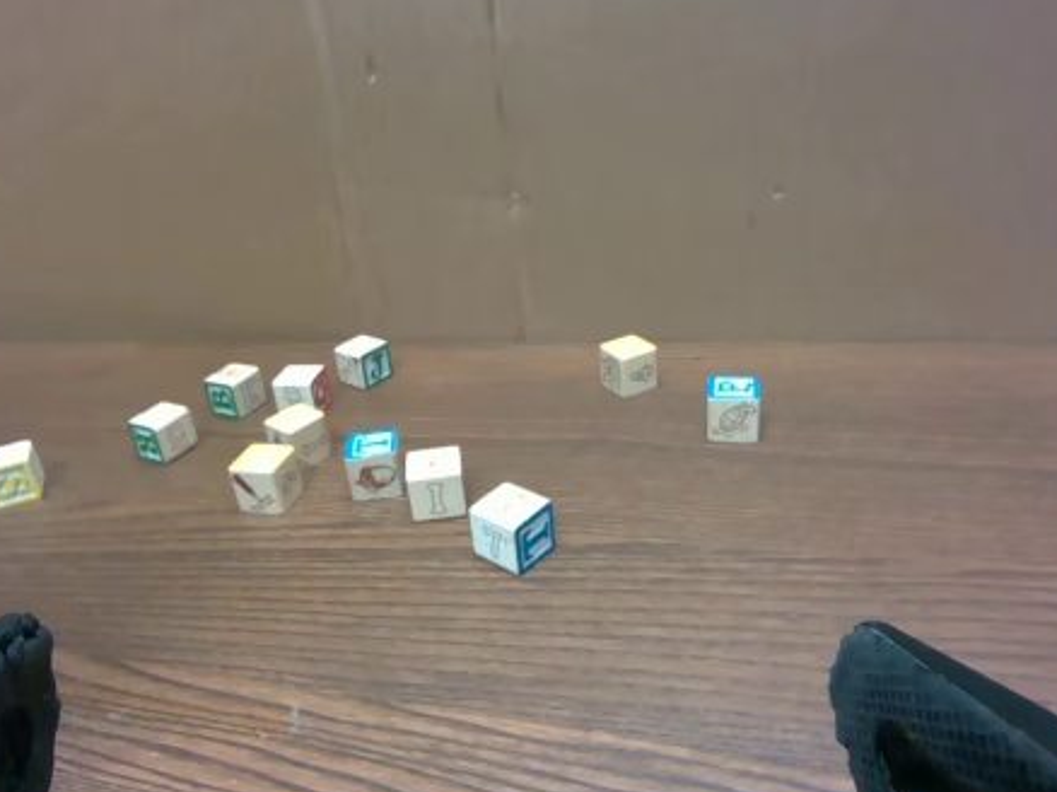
Suppose the pale cube at (266, 469) stays put and the printed cube at (512, 510) is blown away from it. Would the printed cube at (512, 510) drift to the right in the photo?
Yes.
If this photo were mirrored left to right, would the pale cube at (266, 469) end up on the left half?
No.
